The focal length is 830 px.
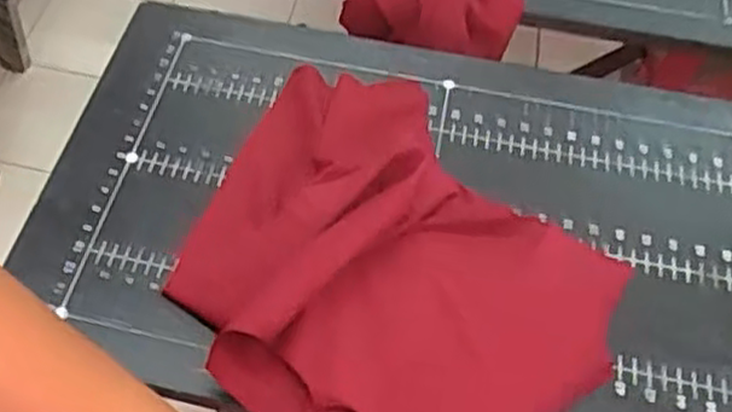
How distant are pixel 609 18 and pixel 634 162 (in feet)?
0.745

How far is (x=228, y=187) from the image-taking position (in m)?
0.684

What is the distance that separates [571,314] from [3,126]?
170.5 centimetres

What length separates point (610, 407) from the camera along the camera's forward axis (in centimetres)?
60.1

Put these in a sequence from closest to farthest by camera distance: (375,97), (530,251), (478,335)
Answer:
(478,335) < (530,251) < (375,97)

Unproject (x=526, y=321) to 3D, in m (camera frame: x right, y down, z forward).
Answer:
(0.115, 0.086, 0.628)

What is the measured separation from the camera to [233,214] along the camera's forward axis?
64.8 cm

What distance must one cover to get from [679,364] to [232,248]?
0.331 meters

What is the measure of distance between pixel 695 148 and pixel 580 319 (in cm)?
22.2

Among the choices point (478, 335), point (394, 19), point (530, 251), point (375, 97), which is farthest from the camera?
point (394, 19)

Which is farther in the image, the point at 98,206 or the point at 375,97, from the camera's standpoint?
the point at 375,97

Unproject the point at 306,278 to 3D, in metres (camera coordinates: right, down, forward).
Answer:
(-0.043, 0.051, 0.584)

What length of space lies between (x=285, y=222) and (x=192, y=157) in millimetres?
136

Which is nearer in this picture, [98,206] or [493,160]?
[98,206]

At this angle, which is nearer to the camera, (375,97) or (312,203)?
(312,203)

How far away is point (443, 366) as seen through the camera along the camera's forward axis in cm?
58.6

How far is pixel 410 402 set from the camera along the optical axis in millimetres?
564

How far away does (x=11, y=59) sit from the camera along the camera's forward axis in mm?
2092

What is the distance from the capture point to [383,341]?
581 millimetres

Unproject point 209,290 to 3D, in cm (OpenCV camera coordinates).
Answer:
(-11.5, 6.2, 59.8)

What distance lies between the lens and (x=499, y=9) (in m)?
0.889

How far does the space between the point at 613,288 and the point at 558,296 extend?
1.87 inches

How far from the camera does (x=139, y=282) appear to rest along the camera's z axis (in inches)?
24.30
